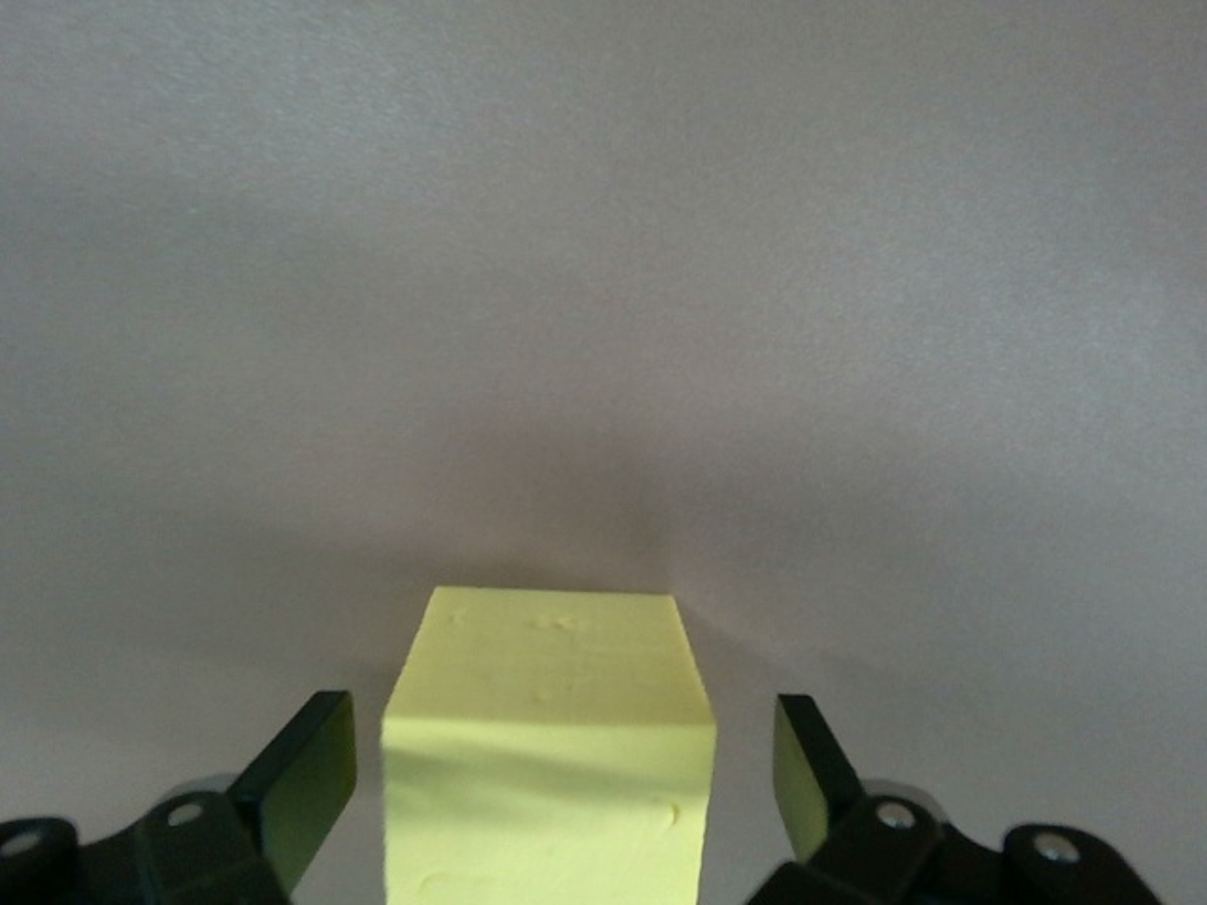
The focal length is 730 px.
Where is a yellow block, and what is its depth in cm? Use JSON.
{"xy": [551, 730], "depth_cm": 12.7}
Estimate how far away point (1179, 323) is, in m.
0.182
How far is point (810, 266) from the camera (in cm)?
17.3
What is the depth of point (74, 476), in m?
0.174
